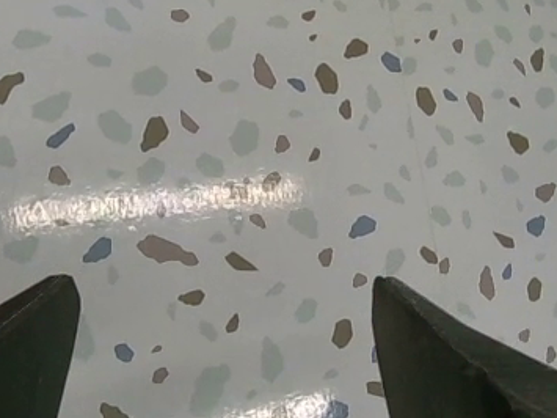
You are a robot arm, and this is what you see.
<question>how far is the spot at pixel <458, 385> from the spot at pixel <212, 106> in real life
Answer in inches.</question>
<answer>10.0 inches.</answer>
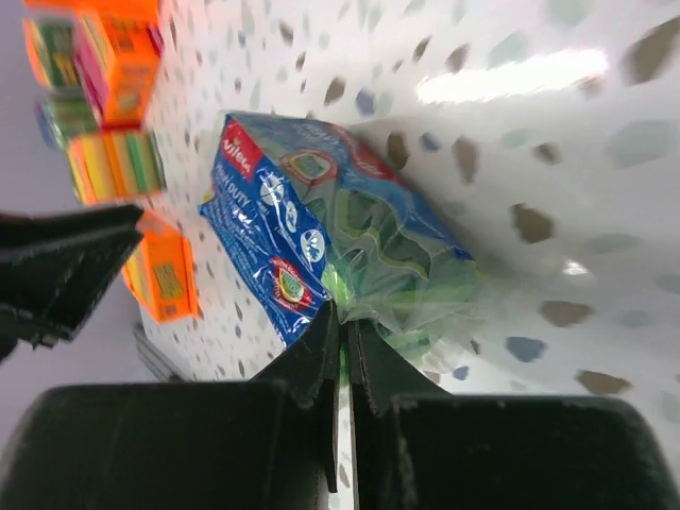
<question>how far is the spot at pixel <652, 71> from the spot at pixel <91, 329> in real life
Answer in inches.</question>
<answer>32.4 inches.</answer>
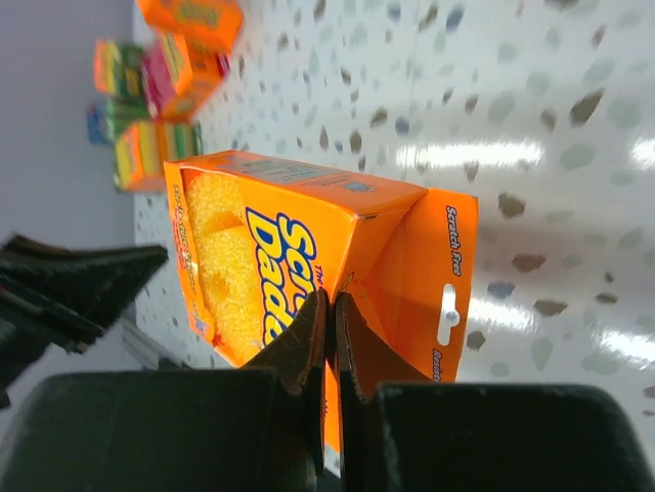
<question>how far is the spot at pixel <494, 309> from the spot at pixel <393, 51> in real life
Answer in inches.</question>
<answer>8.4 inches.</answer>
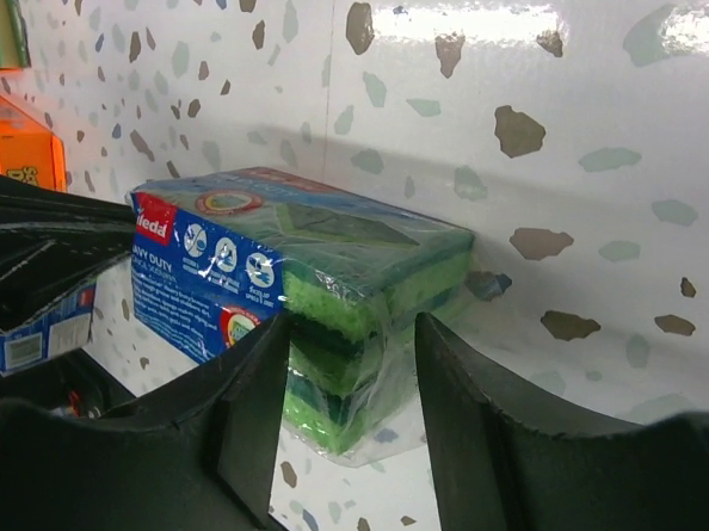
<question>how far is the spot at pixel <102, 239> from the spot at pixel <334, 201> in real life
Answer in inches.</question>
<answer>3.8 inches.</answer>
